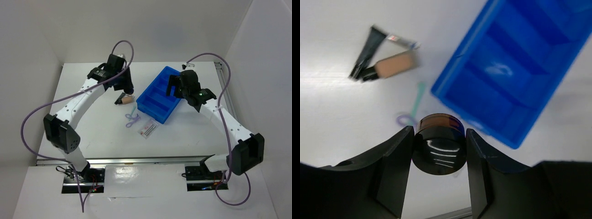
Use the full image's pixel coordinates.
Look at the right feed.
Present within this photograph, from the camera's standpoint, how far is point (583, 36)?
13.73 inches

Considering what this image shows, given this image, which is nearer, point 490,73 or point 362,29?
point 362,29

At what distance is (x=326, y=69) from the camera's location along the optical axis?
300 mm

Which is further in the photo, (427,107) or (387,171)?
(427,107)

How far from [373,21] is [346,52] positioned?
0.07m

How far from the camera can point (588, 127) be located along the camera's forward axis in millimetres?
523

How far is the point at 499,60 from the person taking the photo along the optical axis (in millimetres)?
387

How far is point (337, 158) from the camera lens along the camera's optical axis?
0.33 meters

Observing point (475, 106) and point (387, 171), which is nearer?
point (387, 171)

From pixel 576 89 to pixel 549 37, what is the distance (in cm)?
18.2

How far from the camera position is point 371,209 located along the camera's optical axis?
0.234 ft

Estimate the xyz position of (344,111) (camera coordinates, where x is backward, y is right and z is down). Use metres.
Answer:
(-0.321, -0.183, 0.001)

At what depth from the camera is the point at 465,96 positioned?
38.1 cm

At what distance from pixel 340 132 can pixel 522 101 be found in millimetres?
356

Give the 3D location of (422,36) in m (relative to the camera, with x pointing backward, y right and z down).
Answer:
(-0.335, -0.045, -0.140)

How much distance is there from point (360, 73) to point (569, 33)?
17.12 inches

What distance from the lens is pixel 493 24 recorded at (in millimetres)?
321
